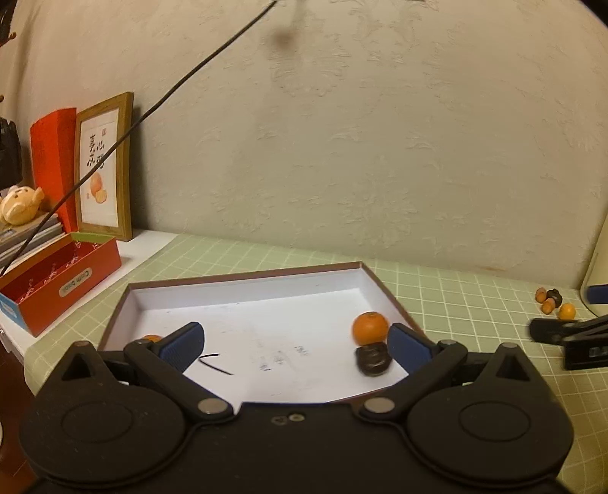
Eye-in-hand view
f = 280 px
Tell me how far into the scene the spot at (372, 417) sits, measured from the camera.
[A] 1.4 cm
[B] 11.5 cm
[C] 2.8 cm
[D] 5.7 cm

D

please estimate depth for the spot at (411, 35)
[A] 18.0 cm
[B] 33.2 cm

B

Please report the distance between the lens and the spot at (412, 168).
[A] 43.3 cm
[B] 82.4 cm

A

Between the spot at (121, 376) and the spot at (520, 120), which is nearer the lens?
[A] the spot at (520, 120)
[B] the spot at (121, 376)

B

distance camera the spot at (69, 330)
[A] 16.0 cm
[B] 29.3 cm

B

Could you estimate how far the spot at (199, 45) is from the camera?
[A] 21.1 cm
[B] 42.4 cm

B

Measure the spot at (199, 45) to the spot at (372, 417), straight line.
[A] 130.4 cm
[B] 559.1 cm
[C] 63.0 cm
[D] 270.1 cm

C

